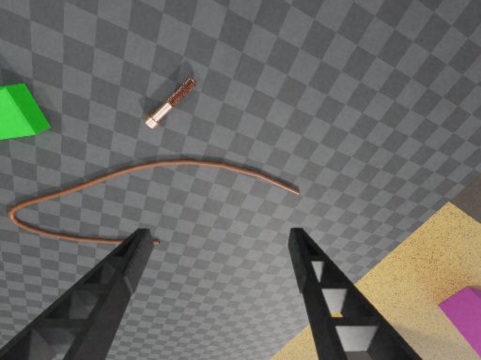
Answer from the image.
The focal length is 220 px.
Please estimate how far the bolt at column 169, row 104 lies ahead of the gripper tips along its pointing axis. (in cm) 10.8 centimetres
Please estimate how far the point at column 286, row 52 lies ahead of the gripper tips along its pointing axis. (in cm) 12.3 centimetres
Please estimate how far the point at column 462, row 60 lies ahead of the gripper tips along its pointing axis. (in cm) 13.3 centimetres
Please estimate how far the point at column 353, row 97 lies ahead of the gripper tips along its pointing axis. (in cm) 12.8 centimetres
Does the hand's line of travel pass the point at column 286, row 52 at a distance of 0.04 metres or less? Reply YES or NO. NO
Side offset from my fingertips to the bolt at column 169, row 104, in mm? left by 49 millimetres
